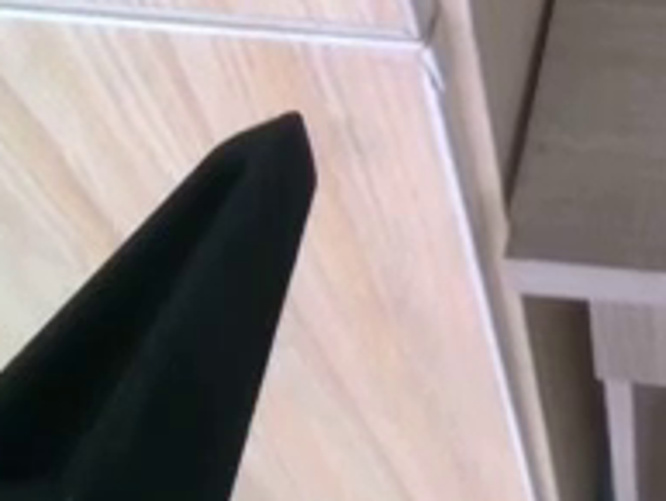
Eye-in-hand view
- Estimate the real-world distance between pixel (605,50) and pixel (512,188).
1) 7.5 cm 2) 3.6 cm
- 1)
- How much distance separates the camera from pixel (512,188)?
1) 82.9 cm 2) 25.5 cm 3) 149.7 cm 4) 45.9 cm
- 4)
- am i right that pixel (8,112) is further from camera than pixel (564,457)
1) Yes 2) No
- 2)
- how far pixel (8,112) from pixel (446,226)
1) 16.0 cm 2) 29.8 cm 3) 55.5 cm 4) 103.3 cm
- 1)
